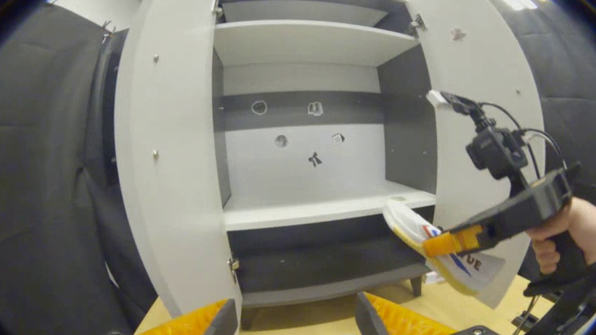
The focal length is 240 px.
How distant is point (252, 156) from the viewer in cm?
64.4

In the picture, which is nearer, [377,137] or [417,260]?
[417,260]

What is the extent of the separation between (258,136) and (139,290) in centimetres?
92.4

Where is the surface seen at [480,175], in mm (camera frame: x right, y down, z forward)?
(359, 6, 354)

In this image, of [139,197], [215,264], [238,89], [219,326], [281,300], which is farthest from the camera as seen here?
[238,89]

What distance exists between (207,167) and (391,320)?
0.332m

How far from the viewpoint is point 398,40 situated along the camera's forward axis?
1.576ft

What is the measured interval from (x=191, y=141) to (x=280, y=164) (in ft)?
1.308

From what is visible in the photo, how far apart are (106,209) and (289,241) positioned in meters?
0.738

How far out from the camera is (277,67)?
0.639 meters

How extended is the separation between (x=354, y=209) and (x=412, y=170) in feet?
0.860

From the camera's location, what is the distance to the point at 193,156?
27.9 cm

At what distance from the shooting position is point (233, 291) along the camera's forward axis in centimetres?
35.6

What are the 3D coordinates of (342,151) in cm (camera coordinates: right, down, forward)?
(13.5, -5.6, 70.1)

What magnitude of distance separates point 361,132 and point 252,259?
1.810 ft

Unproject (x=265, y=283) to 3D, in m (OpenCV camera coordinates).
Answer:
(-0.079, 0.315, 0.486)

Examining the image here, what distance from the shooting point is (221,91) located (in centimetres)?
57.3

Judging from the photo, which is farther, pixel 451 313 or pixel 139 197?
pixel 451 313

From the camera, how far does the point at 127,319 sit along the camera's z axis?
57.4 cm

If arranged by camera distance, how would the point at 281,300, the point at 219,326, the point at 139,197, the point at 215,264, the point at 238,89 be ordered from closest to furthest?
the point at 219,326 → the point at 139,197 → the point at 215,264 → the point at 281,300 → the point at 238,89

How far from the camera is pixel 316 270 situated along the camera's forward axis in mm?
538

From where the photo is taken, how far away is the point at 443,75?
41.6cm

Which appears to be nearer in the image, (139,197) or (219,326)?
(219,326)
